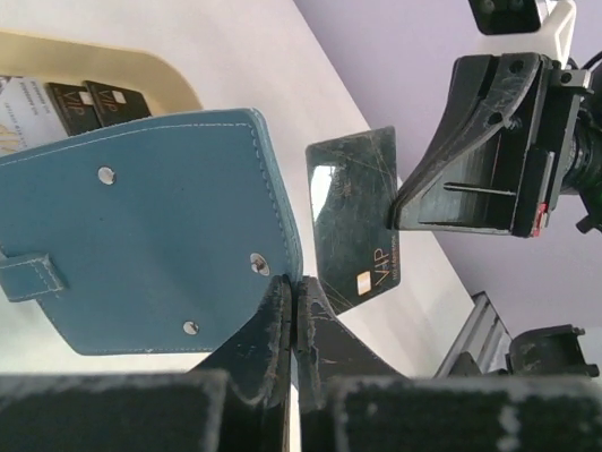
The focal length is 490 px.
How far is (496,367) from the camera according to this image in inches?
27.27

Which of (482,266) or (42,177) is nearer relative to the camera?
(42,177)

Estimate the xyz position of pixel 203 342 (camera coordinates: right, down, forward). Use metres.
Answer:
(-0.036, 0.043, 0.178)

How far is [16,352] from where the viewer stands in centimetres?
24.4

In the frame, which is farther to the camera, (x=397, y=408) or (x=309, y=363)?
(x=309, y=363)

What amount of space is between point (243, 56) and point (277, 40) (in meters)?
0.124

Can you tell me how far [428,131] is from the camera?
0.811 m

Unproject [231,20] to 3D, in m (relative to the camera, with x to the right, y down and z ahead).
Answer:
(-0.087, -0.257, 0.608)

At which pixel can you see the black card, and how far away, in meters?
(354,213), 0.231 meters

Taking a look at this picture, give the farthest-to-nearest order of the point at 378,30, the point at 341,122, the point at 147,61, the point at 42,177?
1. the point at 378,30
2. the point at 341,122
3. the point at 147,61
4. the point at 42,177

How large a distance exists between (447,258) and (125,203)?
29.87 inches

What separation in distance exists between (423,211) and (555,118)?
0.319 ft

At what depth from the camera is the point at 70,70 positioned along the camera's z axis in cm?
34.1

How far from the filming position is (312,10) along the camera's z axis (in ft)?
2.811

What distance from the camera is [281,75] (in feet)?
2.107

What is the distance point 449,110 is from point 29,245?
230mm

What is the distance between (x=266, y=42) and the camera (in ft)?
2.152

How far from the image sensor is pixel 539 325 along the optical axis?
0.798 metres
